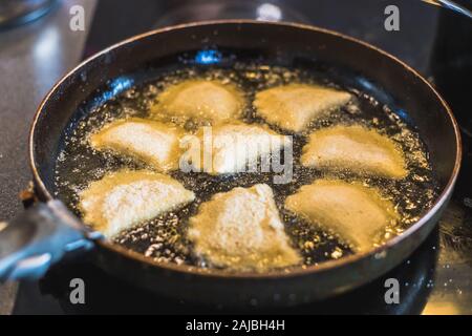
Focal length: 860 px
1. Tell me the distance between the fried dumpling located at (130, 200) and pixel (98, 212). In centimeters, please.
2.4 centimeters.
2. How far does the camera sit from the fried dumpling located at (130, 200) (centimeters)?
60.7 centimeters.
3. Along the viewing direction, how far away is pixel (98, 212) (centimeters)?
60.1 centimeters.
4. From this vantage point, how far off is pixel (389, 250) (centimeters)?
53.7 centimeters.
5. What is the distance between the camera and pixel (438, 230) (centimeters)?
62.6 centimeters.
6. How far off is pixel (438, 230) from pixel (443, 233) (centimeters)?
0.4 centimeters.
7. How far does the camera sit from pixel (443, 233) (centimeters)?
62.4 centimeters.
